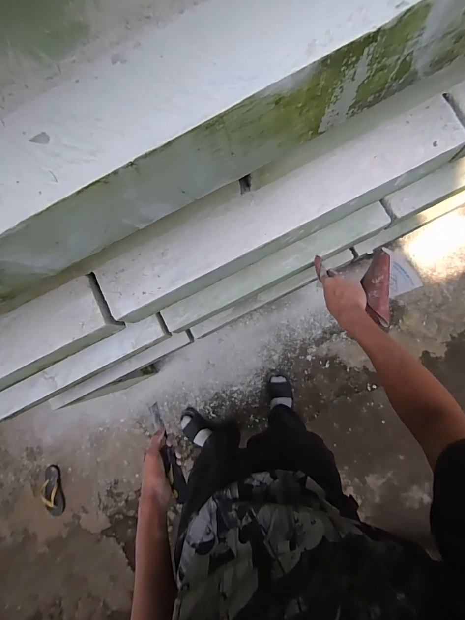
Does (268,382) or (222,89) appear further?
(268,382)

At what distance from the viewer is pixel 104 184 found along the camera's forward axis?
0.188 meters

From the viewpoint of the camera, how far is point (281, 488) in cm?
44.6

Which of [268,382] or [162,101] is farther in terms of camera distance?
[268,382]

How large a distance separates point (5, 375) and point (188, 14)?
1.717 feet

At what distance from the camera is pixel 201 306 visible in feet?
2.410

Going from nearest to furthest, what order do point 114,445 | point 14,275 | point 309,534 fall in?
point 14,275 → point 309,534 → point 114,445

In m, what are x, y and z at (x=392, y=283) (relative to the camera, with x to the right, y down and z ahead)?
(0.367, -0.061, 0.675)

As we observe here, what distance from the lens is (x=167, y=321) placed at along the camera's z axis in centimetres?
74.2

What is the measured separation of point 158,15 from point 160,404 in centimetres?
150.7

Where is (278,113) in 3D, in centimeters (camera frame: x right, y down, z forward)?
(3.1, -13.4, 20.1)

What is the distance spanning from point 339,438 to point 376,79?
4.931 ft

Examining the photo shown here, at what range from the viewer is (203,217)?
0.463 metres

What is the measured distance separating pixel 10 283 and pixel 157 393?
4.556 ft

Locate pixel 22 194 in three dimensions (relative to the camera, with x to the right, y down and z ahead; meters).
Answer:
(-0.131, -0.073, 0.185)

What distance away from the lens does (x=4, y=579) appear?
1.442m

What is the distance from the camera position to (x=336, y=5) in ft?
0.580

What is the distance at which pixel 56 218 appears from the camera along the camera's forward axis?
0.642 feet

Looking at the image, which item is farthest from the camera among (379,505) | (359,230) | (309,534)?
(379,505)

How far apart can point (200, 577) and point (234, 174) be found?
46.3 centimetres

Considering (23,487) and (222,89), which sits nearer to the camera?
(222,89)

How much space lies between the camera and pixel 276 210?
17.82 inches

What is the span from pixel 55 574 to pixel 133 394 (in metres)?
0.909
